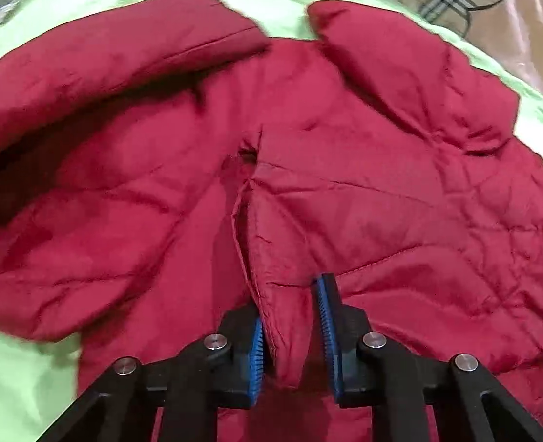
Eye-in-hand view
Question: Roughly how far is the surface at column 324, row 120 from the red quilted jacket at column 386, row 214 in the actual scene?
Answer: 10.4 centimeters

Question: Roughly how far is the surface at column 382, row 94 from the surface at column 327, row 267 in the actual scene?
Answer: 17.2 centimeters

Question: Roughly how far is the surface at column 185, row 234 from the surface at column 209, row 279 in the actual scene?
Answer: 3.0 centimeters

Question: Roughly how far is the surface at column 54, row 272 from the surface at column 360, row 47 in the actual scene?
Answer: 28.4 centimeters

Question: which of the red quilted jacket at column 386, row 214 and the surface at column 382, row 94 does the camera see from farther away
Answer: the surface at column 382, row 94

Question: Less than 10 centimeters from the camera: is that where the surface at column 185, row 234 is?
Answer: no

